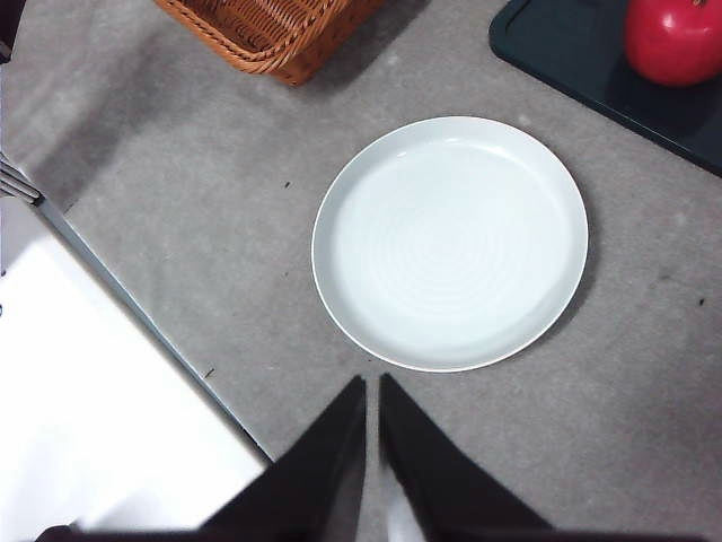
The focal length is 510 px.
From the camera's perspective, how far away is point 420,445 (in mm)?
87

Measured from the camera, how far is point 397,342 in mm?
341

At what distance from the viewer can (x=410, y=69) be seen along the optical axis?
0.421 meters

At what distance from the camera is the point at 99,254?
445mm

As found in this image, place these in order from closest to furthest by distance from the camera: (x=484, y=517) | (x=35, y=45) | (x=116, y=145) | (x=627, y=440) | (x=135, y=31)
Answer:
(x=484, y=517) < (x=627, y=440) < (x=116, y=145) < (x=135, y=31) < (x=35, y=45)

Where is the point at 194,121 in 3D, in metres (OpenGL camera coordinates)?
(-0.160, 0.135, -0.465)

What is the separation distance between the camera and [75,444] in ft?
1.274

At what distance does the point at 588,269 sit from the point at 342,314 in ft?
0.541

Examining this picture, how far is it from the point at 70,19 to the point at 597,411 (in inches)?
25.41

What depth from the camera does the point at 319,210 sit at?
0.376 metres

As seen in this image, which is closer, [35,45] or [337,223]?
[337,223]

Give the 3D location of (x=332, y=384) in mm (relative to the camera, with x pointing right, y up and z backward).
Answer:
(-26, -79, -351)

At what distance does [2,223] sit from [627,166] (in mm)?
542

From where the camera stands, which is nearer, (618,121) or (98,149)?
(618,121)

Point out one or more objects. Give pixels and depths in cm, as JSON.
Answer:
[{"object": "tomato", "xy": [675, 38], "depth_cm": 30.4}, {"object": "tray", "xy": [564, 46], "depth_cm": 38.5}, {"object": "empty plate", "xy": [337, 227], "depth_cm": 38.1}]

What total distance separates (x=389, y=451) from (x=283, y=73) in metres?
0.381

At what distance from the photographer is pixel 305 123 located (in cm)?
43.1

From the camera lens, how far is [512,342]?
0.316 metres
